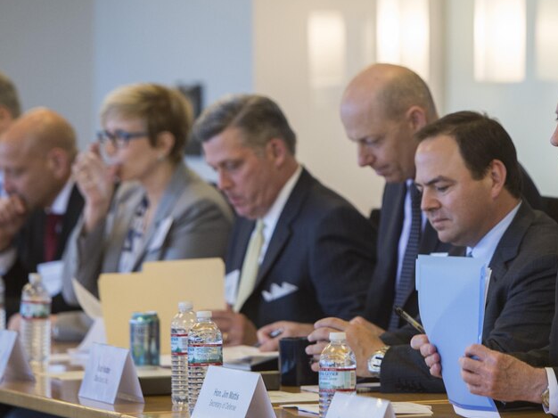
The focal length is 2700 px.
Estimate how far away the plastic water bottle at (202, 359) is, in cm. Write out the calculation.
Edges: (196, 313), (195, 404)
Real size: about 22.2 cm
Size in the image = sqrt((196 - 195)^2 + (404 - 313)^2) = 91 px
Depth = focal length * real size / size in the image = 2700 * 22.2 / 91 = 658.7 cm
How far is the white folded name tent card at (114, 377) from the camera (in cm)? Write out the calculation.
Edges: (78, 393), (143, 393)
Real size: about 16.6 cm
Size in the image = 143 - 78 = 65 px
Depth = focal length * real size / size in the image = 2700 * 16.6 / 65 = 689.5 cm
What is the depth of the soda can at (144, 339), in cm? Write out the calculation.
Edges: (144, 312), (144, 367)
Real size: about 15.8 cm
Size in the image = 367 - 312 = 55 px
Depth = focal length * real size / size in the image = 2700 * 15.8 / 55 = 775.6 cm
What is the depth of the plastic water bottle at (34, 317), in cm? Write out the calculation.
Edges: (36, 272), (35, 373)
Real size: about 32.0 cm
Size in the image = sqrt((36 - 35)^2 + (373 - 272)^2) = 101 px
Depth = focal length * real size / size in the image = 2700 * 32.0 / 101 = 855.4 cm
